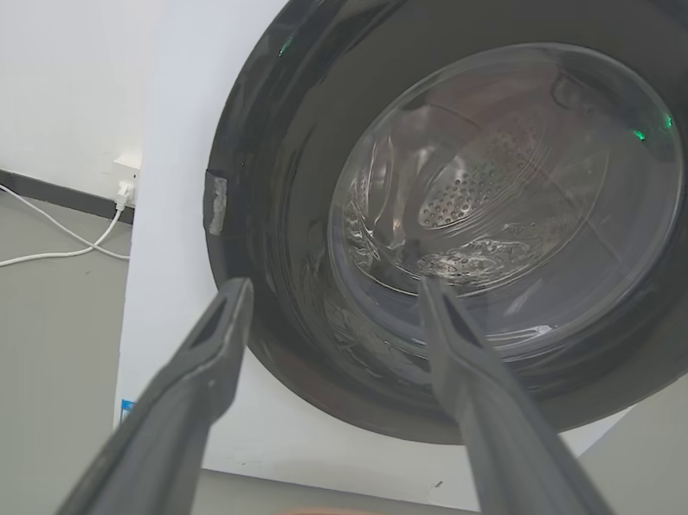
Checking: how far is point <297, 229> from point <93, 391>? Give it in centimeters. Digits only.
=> 52.5
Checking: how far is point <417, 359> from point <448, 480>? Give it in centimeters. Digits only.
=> 28.4
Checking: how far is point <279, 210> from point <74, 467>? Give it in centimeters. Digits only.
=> 49.8
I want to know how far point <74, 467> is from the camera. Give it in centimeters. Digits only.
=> 56.0
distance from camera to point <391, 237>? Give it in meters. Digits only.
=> 0.448
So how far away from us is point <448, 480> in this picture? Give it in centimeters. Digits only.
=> 61.0
